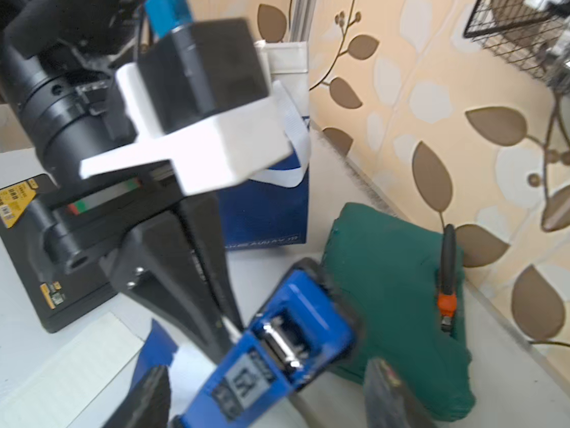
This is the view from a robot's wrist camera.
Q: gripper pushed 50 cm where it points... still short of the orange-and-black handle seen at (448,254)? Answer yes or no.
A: No.
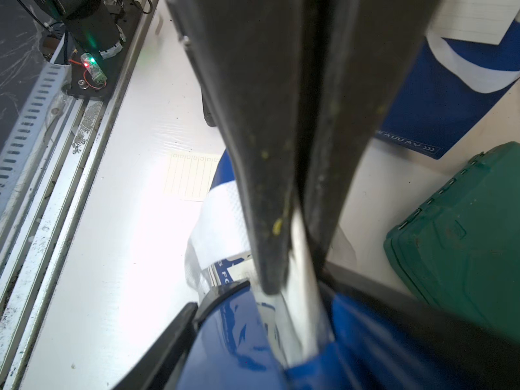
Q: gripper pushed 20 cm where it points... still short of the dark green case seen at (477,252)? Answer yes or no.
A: No.
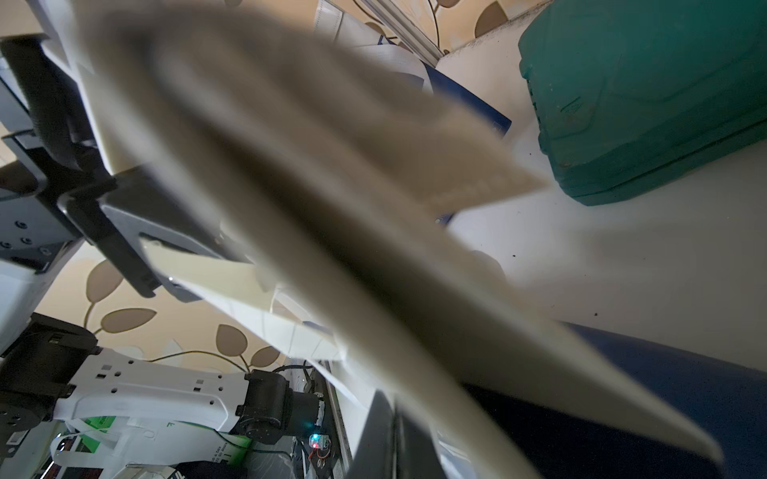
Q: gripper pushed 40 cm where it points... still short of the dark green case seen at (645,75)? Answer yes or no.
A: No.
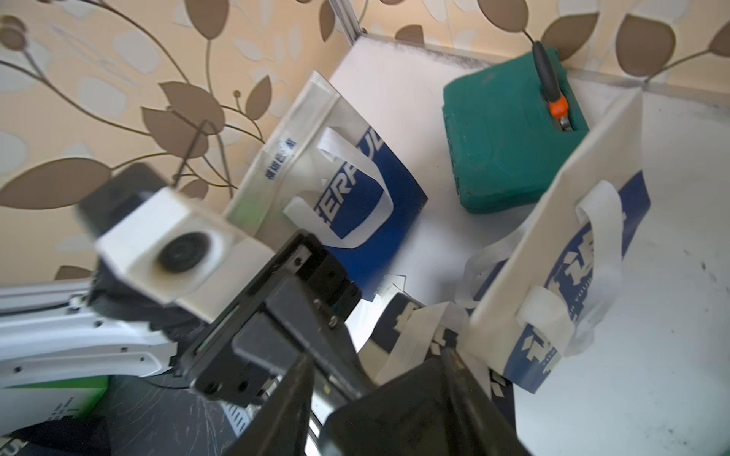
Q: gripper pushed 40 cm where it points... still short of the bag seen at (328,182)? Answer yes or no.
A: No.
